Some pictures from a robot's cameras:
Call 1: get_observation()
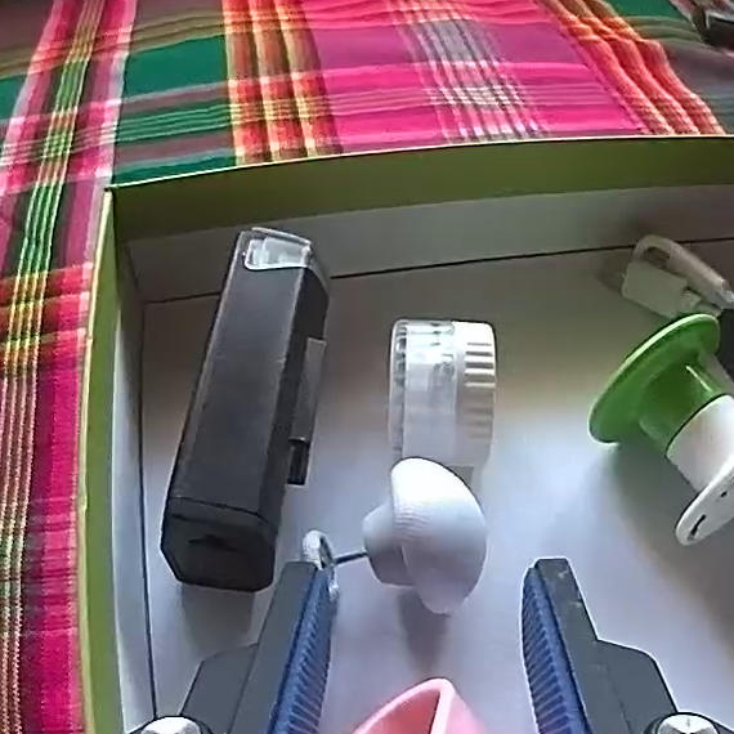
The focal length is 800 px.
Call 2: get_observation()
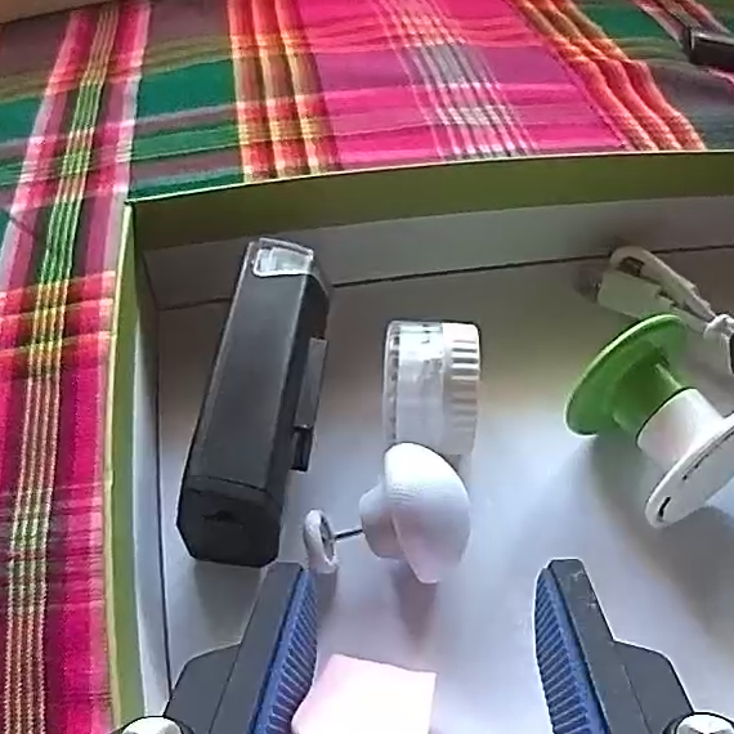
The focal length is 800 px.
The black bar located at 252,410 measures 0.9 inches across.
